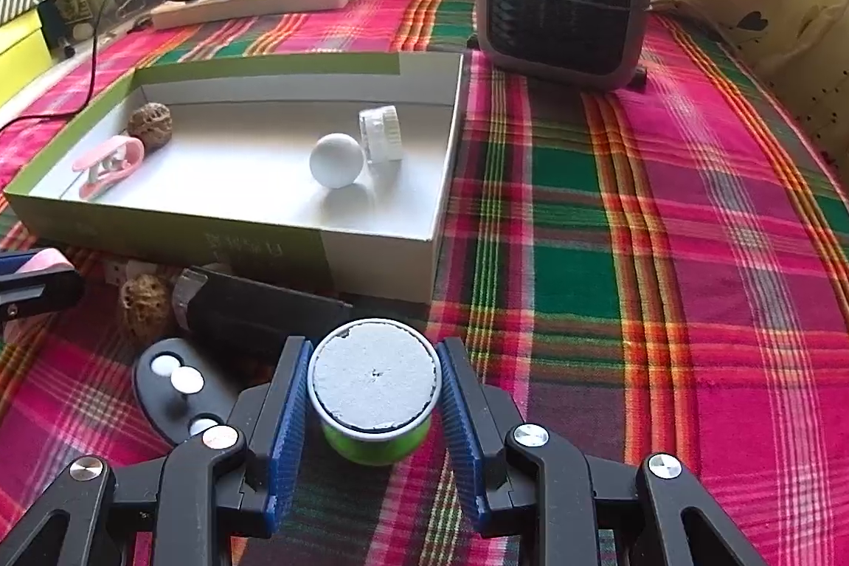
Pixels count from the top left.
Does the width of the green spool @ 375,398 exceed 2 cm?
yes
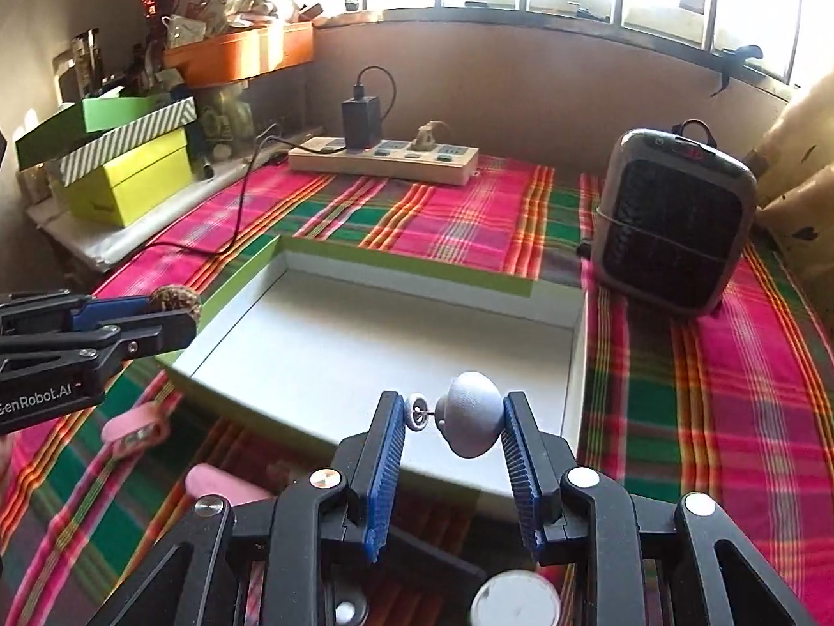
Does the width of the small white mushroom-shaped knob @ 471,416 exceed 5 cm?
no
